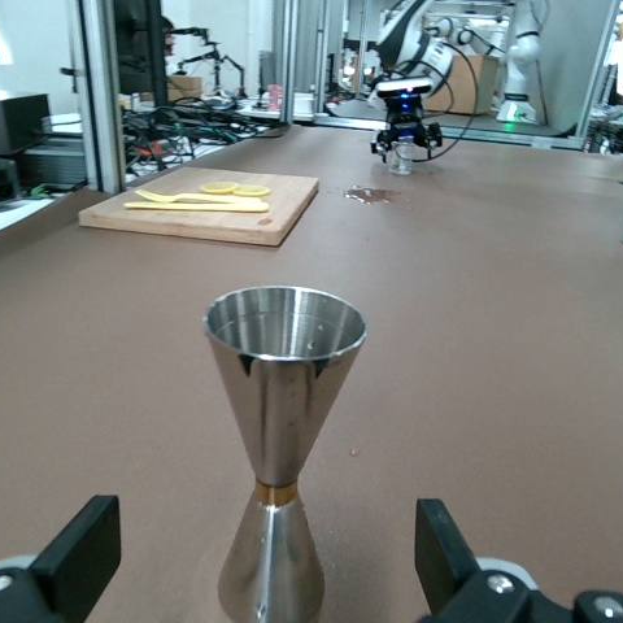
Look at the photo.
For a straight-on approach to the jigger near <284, 343>, shift the end effector 0.2in to the right and 2.1in up.
The jigger near <284, 343> appears at a camera distance of 6.4in.
